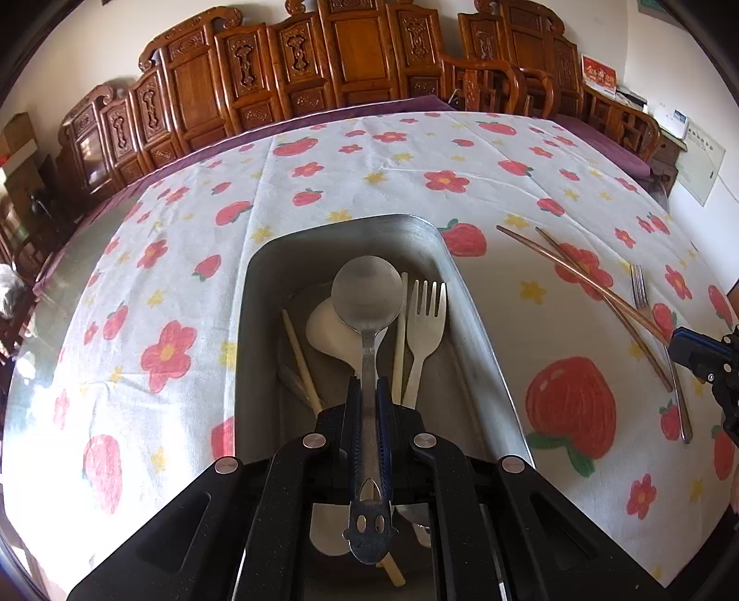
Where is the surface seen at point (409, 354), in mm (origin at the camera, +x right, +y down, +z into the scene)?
(26, 25, 178)

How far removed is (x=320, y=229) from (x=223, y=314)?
0.11 metres

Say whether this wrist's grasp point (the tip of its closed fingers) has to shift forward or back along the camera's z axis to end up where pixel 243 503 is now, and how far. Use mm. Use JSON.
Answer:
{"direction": "back", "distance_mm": 72}

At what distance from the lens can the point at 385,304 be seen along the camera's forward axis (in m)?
0.16

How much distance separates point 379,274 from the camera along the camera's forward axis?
6.56 inches

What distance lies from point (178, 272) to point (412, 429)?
29.3cm

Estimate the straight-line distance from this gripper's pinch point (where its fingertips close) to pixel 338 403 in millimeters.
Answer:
45

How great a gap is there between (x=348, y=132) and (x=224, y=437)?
1.600 feet

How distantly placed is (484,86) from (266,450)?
39.90 inches

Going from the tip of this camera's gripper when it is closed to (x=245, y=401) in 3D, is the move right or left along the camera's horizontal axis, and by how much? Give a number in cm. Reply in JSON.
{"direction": "left", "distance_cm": 6.0}

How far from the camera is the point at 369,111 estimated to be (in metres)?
0.83

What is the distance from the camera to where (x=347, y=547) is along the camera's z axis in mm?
100

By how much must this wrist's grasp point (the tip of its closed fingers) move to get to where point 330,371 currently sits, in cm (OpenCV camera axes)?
(-2.5, 0.2, 4.8)

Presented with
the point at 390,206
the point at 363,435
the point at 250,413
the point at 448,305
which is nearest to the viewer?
the point at 363,435

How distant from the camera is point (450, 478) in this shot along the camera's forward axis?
63 mm

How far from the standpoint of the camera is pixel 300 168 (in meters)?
0.36

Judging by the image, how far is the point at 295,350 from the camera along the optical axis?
0.18 meters

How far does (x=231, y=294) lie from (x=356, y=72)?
1125 millimetres

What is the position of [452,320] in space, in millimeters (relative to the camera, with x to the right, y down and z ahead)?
(52, 4, 174)

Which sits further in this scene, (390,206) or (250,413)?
(390,206)

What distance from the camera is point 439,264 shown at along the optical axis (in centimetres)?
17.6

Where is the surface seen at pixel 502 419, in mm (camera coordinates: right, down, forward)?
(62, 49, 115)

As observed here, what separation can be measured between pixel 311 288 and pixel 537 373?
0.18m

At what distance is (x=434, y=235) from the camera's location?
0.17 m

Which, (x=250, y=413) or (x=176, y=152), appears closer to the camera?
(x=250, y=413)

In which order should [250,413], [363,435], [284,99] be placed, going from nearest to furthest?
[363,435] → [250,413] → [284,99]
